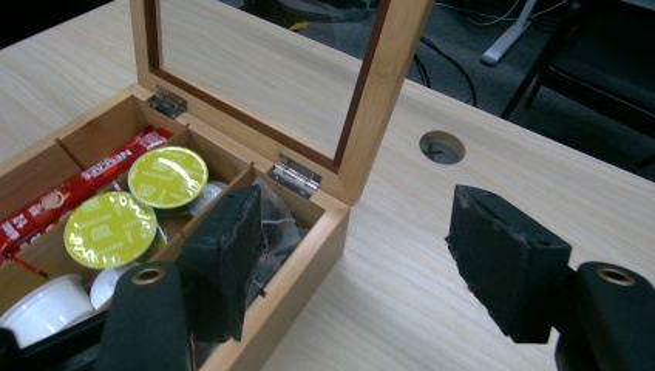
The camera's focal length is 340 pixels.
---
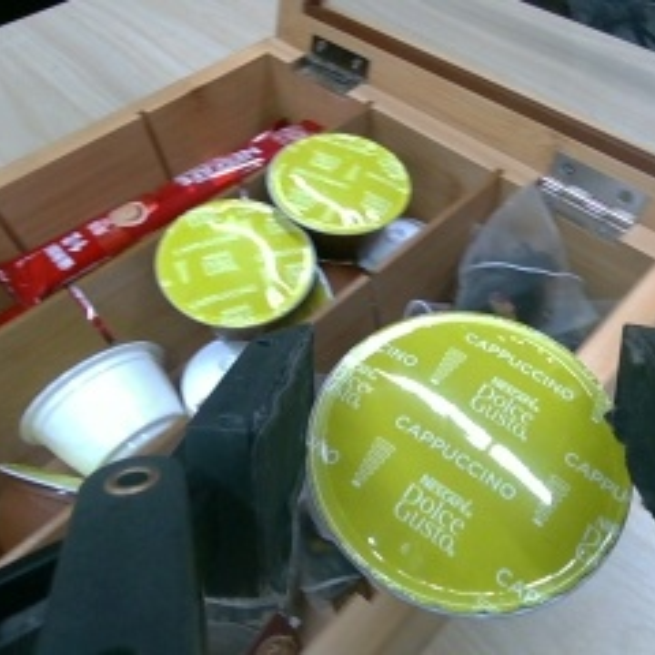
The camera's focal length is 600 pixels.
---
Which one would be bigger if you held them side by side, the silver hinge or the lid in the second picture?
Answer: the lid
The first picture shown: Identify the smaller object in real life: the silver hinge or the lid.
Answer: the silver hinge
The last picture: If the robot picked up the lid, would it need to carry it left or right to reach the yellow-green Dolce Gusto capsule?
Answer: right
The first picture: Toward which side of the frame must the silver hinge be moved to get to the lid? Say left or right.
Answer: left
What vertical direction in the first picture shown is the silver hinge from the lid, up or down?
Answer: up
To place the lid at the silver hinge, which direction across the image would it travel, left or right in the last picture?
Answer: right
